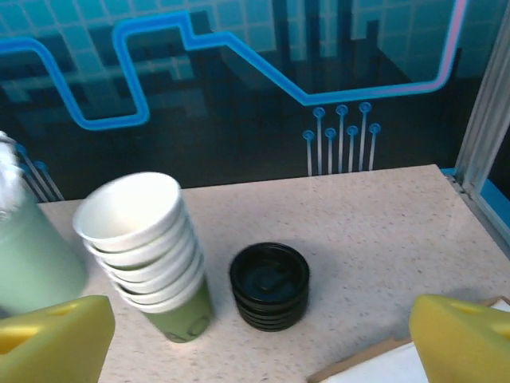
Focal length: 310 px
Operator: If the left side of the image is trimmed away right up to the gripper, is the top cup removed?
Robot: yes
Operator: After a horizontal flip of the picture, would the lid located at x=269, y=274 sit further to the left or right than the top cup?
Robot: left
